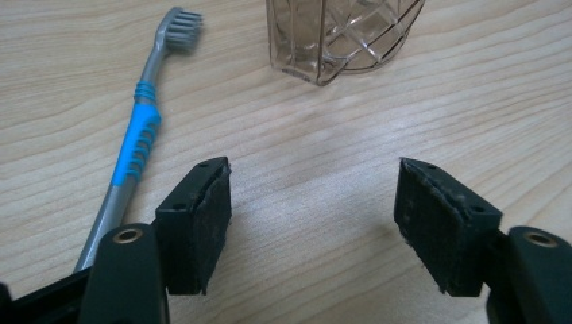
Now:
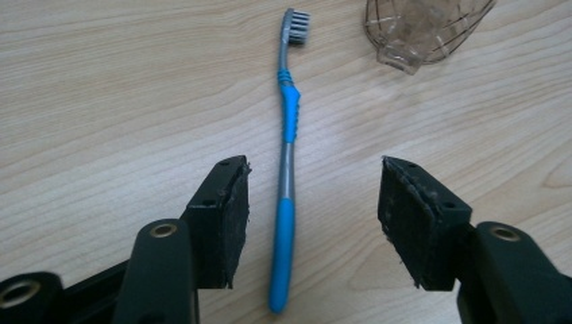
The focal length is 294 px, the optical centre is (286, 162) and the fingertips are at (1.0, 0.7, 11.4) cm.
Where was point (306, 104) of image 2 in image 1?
[176, 128]
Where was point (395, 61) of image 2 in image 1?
[301, 70]
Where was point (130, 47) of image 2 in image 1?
out of view
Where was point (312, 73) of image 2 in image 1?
[194, 87]
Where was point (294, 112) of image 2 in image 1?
[136, 141]
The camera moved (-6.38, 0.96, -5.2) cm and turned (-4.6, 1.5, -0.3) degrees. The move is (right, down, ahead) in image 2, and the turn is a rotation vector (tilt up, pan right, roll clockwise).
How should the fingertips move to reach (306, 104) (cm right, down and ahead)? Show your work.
Match in image 1: (176, 128)
Lens distortion: small
Without the rotation = (176, 128) rotated by (4.6, -1.5, 0.3) degrees = (166, 103)
Disparity in x = 166 − 306 = -140 px
Pixels from centre = 166 − 286 = -120 px
Depth = (focal length × move right − pixels from centre × move ahead) ÷ disparity = (294 × (-6.38) − (-120) × (-5.2)) ÷ (-140) = (-1875.72 − 624) ÷ (-140) = -2499.72 ÷ (-140) = 17.9 cm
Right of the camera = (x − centre x) × depth ÷ focal length = (306 − 286) × 17.9 ÷ 294 = 1.2 cm
Down from the camera = (y − centre y) × depth ÷ focal length = (104 − 162) × 17.9 ÷ 294 = -3.5 cm
From the fingertips = (right, down, depth) − fingertips = (1.2, -3.5, 17.9) − (1.0, 0.7, 11.4) = (0.2, -4.2, 6.5) cm
Between the fingers? no
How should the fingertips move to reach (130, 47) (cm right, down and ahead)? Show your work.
Match in image 1: out of view, so can't triangulate
Estimated depth ≈ 18.6 cm
Right of the camera = (x − centre x) × depth ÷ focal length = (130 − 286) × 18.6 ÷ 294 = -9.9 cm
Down from the camera = (y − centre y) × depth ÷ focal length = (47 − 162) × 18.6 ÷ 294 = -7.3 cm
From the fingertips = (right, down, depth) − fingertips = (-9.9, -7.3, 18.6) − (1.0, 0.7, 11.4) = (-10.9, -8.0, 7.2) cm
Between the fingers? no
